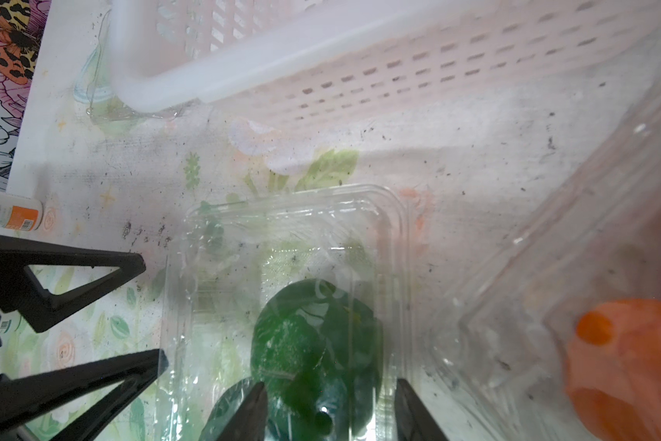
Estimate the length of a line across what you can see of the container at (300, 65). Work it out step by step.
Actual span ≈ 23.5 cm
Edges: (111, 65), (584, 65)
Span in the image = 584 - 111 = 473 px
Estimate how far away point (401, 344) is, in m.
0.155
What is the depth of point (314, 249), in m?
0.185
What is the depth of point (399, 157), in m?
0.168
